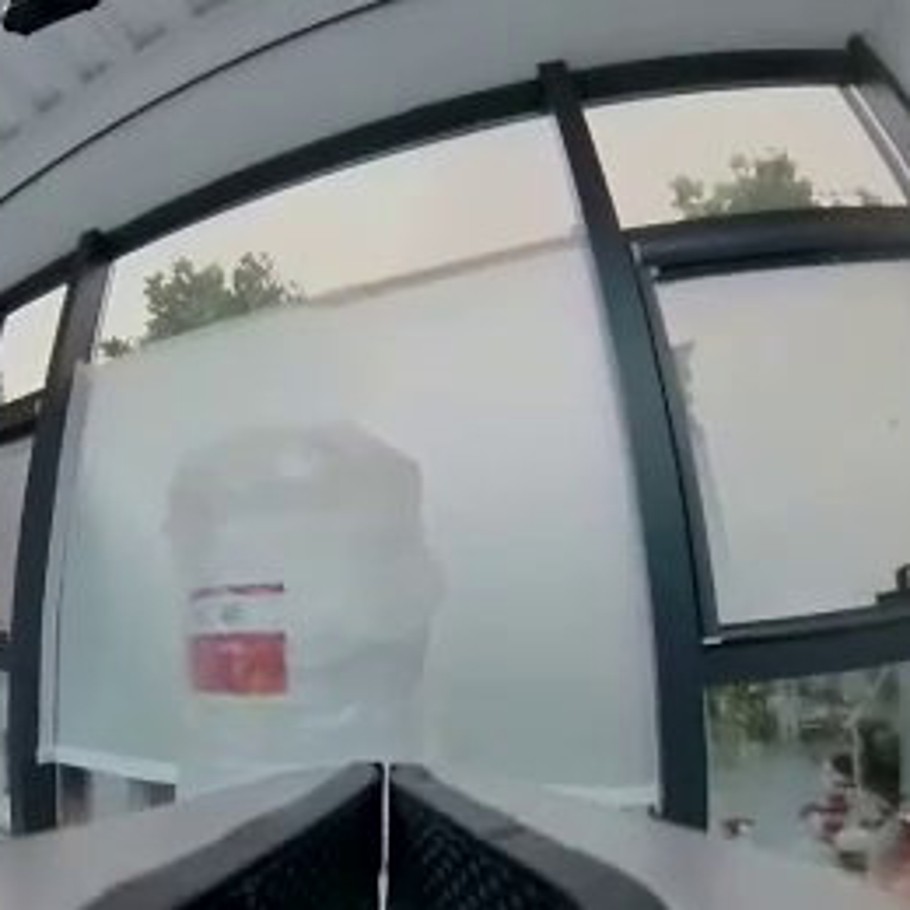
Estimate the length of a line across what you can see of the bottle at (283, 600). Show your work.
Real size ≈ 26.0 cm
Endpoints: (181, 608), (439, 589)
Apparent size = sqrt((439 - 181)^2 + (608 - 589)^2) = 259 px
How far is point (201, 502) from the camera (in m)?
0.501
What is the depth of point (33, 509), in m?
1.447
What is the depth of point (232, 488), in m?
0.487
